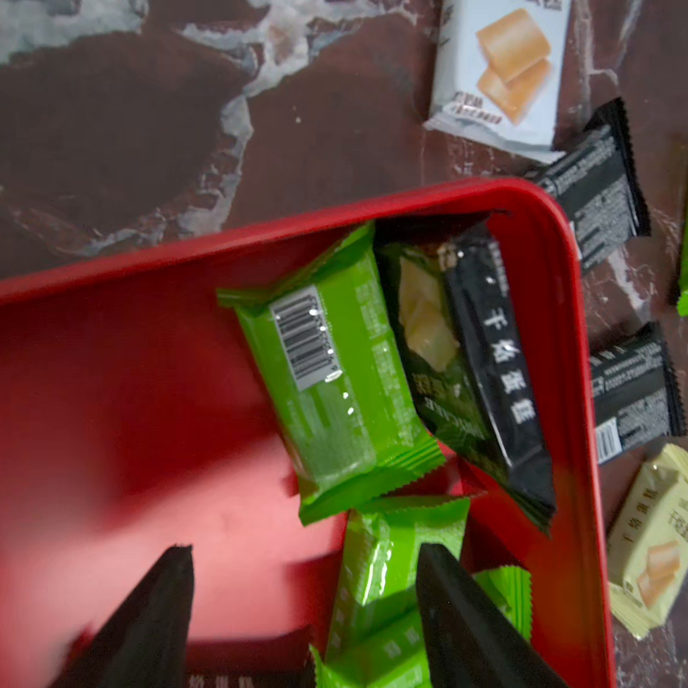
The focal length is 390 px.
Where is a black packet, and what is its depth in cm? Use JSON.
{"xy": [635, 385], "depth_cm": 16.7}
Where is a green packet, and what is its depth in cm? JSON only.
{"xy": [314, 323], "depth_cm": 11.3}
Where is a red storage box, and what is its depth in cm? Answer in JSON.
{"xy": [12, 433], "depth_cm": 10.4}
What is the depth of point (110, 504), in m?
0.114
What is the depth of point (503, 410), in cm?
9.8
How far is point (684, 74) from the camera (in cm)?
17.6
